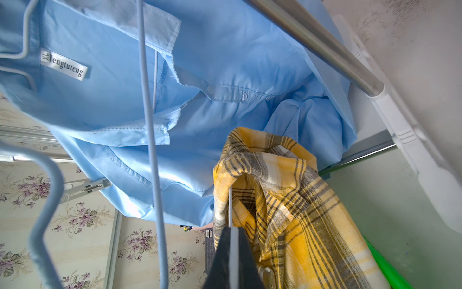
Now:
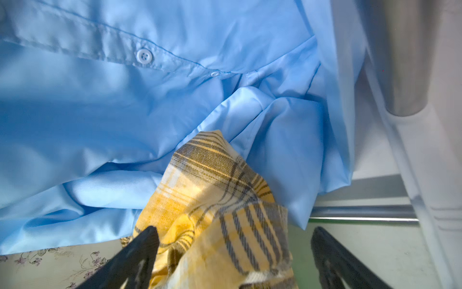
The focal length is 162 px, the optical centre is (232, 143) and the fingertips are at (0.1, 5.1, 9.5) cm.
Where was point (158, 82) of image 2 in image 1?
[241, 109]
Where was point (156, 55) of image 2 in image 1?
[248, 94]
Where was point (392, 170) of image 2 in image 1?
[383, 127]
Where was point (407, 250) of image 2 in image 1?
[402, 167]
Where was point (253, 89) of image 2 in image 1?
[289, 100]
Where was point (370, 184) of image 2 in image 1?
[374, 138]
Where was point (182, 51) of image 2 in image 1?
[259, 89]
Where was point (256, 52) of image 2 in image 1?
[289, 80]
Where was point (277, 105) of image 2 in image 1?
[307, 103]
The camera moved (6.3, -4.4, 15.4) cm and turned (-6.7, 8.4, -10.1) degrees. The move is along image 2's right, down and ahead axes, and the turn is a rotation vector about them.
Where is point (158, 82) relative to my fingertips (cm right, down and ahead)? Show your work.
In image 1: (241, 109)
Lens distortion: small
Without the rotation = (241, 109) rotated by (6.7, -8.4, 10.1) degrees = (225, 89)
Parallax in x = 225 - 158 = 67 px
Pixels from centre = 225 - 232 = -7 px
Depth = (focal length * move right - pixels from centre * move ahead) / parallax = (162 * 6.3 - (-7) * 15.4) / 67 = (1020.6 - (-107.8)) / 67 = 1128.4 / 67 = 16.8 cm
Right of the camera ≈ -7.8 cm
Down from the camera ≈ -5.9 cm
From the fingertips = (right, down, depth) - fingertips = (-7.8, -5.9, 16.8) - (0.1, 5.1, 9.5) = (-7.9, -11.0, 7.3) cm
Between the fingers? no
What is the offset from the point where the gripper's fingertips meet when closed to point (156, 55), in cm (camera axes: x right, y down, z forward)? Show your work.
In image 1: (248, 94)
Lens distortion: small
Without the rotation = (248, 94) rotated by (6.7, -8.4, 10.1) degrees = (235, 75)
Parallax in x = 235 - 156 = 79 px
Pixels from centre = 235 - 232 = 3 px
Depth = (focal length * move right - pixels from centre * move ahead) / parallax = (162 * 6.3 - 3 * 15.4) / 79 = (1020.6 - 46.2) / 79 = 974.4 / 79 = 12.3 cm
Right of the camera ≈ -5.8 cm
Down from the camera ≈ -6.2 cm
From the fingertips = (right, down, depth) - fingertips = (-5.8, -6.2, 12.3) - (0.1, 5.1, 9.5) = (-5.9, -11.3, 2.8) cm
Between the fingers? no
